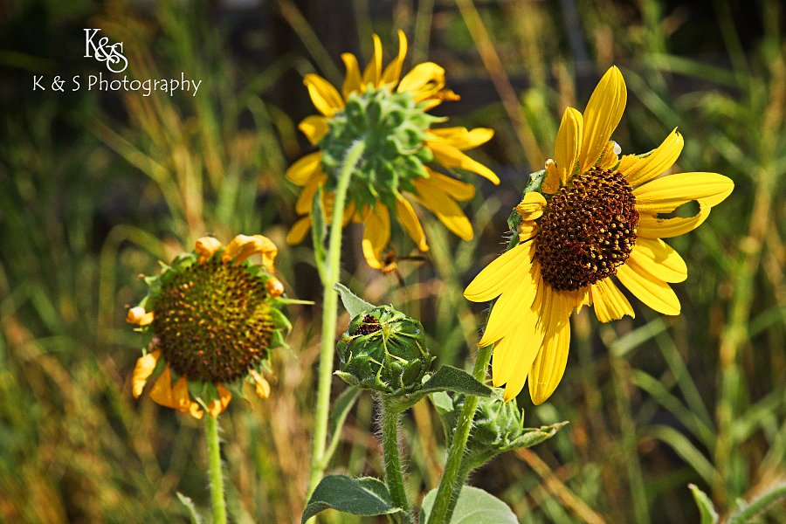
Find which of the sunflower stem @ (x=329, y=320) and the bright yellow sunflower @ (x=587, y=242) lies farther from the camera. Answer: the sunflower stem
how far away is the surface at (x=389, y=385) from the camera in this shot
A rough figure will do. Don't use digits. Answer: twenty-three centimetres
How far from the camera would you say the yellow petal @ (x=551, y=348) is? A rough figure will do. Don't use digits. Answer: twenty-four centimetres
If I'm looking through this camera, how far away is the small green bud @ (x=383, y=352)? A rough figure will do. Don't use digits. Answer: twenty-three centimetres
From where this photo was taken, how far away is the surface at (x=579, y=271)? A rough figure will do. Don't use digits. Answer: twenty-four centimetres
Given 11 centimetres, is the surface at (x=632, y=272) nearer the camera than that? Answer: nope
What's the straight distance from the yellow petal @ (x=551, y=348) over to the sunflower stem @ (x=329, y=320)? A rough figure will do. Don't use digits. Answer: seven centimetres
